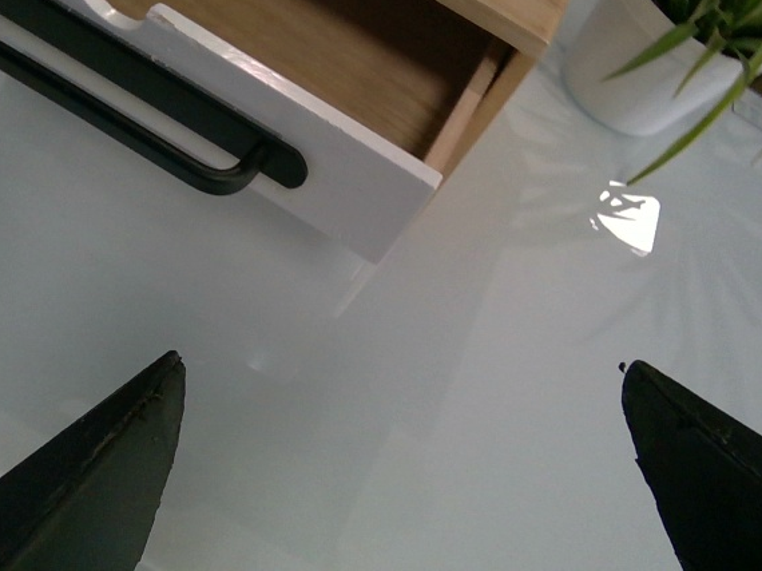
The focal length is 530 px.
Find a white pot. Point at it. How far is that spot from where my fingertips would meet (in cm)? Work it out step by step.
Where the fingertips would meet: at (401, 375), depth ~ 10.0 cm
White pot: at (637, 103), depth ~ 54.3 cm
Ahead = object depth - fingertip depth = 54.3 - 10.0 = 44.3 cm
Right of the fingertips ~ 27.7 cm
Down from the fingertips ~ -17.9 cm
Straight-line distance = sqrt(ahead**2 + right**2 + down**2) = sqrt(44.3**2 + 27.7**2 + (-17.9)**2) = 55.2 cm
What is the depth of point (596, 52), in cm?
54.3
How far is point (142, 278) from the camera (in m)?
0.373
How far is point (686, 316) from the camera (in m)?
0.515
